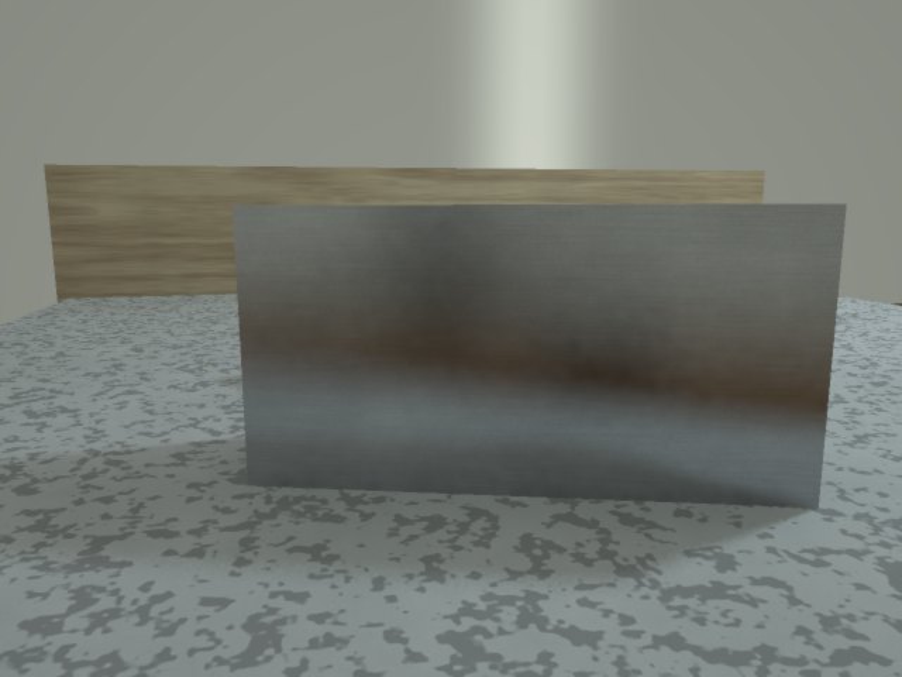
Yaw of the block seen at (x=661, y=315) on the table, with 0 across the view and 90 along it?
6°
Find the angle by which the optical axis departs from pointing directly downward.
80°
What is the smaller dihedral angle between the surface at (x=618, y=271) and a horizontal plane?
90°
